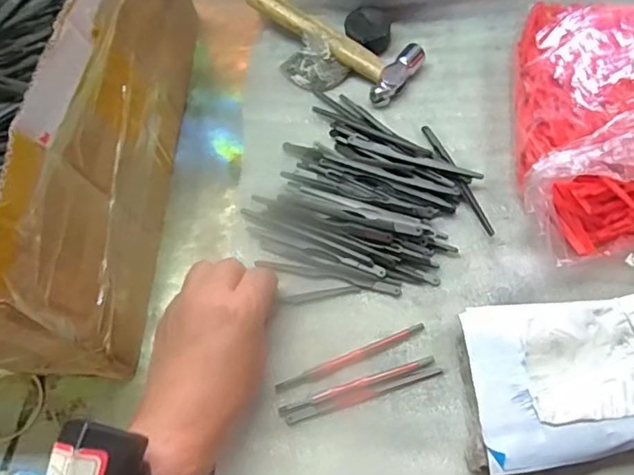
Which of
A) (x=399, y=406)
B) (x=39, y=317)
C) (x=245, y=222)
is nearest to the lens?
(x=39, y=317)

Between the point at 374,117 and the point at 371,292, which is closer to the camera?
the point at 371,292

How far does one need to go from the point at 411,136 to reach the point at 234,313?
0.205 m

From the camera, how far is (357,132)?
43.5 cm

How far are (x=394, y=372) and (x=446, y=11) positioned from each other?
0.319 m

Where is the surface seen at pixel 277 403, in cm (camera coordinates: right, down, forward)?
(-2.5, 10.6, 36.3)

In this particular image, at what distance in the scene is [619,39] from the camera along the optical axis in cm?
37.5

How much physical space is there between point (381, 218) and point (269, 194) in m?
0.086

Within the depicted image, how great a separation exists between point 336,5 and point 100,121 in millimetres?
238

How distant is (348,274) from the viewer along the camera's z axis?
39.1 centimetres

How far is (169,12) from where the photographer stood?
1.409 feet

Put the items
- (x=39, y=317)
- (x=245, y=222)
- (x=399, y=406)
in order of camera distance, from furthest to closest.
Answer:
(x=245, y=222)
(x=399, y=406)
(x=39, y=317)

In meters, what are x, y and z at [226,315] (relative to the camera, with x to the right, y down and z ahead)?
(-0.050, 0.043, 0.318)

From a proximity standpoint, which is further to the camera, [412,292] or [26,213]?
[412,292]

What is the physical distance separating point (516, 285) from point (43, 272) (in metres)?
0.288

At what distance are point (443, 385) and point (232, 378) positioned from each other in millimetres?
138

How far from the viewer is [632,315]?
1.091 ft

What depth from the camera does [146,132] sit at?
15.47 inches

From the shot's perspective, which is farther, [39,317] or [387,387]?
[387,387]

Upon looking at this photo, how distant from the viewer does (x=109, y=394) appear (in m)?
0.378

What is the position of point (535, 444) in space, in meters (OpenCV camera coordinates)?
(0.120, 0.114, 0.307)

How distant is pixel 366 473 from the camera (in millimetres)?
344

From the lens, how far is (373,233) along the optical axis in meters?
0.387
